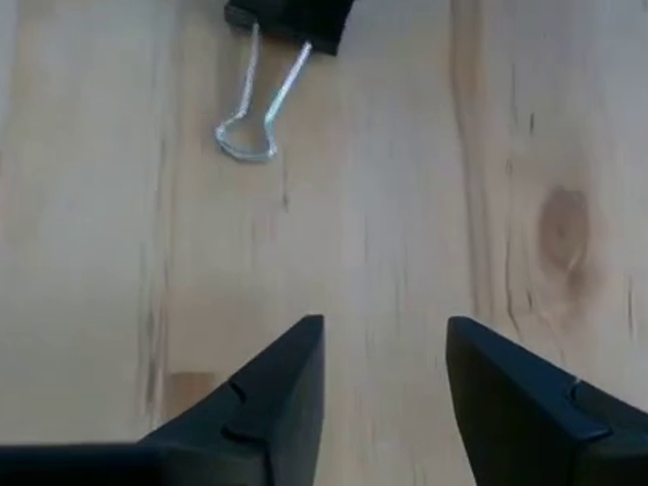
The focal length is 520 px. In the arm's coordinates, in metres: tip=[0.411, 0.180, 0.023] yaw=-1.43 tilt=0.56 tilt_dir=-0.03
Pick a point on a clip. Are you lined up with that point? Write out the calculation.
Clip: pixel (296, 2)
Where the gripper would land: (373, 339)
Gap right in the image ≈ -0.023 m
Gap up in the image ≈ 0.089 m
Image right, in the arm's axes = (cos(yaw), sin(yaw)) = (cos(-1.43), sin(-1.43)) = (0.140, -0.990)
Image up, in the arm's axes = (-sin(yaw), cos(yaw)) = (0.990, 0.140)
Move = gap right × image right + gap up × image up = -0.023 × (0.140, -0.990) + 0.089 × (0.990, 0.140) = (0.085, 0.035) m
New position = tip + move = (0.411, 0.180) + (0.085, 0.035) = (0.496, 0.215) m
Length of the move = √(0.085² + 0.035²) = 0.092 m
Lined up (within 0.02 m)? 0.092 ≥ 0.02, so no
